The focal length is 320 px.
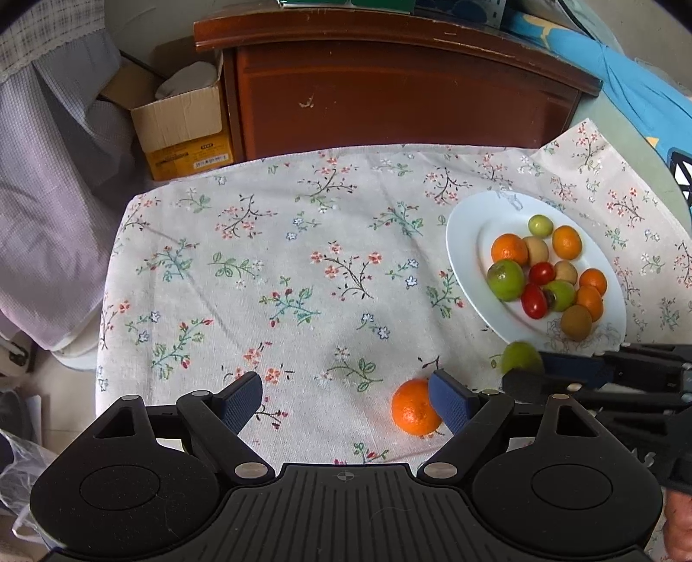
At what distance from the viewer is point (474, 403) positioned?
0.10m

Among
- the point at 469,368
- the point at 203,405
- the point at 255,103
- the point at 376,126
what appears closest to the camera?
the point at 203,405

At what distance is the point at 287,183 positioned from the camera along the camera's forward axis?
29.5 cm

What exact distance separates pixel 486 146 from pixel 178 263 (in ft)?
1.23

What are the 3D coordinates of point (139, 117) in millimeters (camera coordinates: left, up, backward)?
(270, 237, -306)

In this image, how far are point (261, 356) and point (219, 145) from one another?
0.34m

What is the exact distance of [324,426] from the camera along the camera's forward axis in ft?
0.59

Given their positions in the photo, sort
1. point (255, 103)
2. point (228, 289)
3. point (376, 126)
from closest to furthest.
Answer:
point (228, 289) < point (255, 103) < point (376, 126)

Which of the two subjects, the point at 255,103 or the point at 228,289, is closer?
the point at 228,289

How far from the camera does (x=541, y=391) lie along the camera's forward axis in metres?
0.14

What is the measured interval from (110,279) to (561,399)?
0.31 m

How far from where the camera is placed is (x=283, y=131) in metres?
0.28

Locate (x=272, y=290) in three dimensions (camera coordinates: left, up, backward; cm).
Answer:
(5.4, 0.6, -23.0)

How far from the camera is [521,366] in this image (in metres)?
0.16

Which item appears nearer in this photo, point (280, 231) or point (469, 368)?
point (469, 368)

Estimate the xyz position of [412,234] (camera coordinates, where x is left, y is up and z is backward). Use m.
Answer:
(-0.057, 0.056, -0.272)

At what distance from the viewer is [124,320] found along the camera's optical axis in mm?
201

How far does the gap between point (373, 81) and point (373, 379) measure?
0.27 m

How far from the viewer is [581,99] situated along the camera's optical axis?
0.31 m

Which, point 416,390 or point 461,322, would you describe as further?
point 461,322

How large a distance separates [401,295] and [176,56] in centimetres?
64.0

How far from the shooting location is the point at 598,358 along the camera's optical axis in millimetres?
144

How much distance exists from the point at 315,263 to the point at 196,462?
0.653 feet
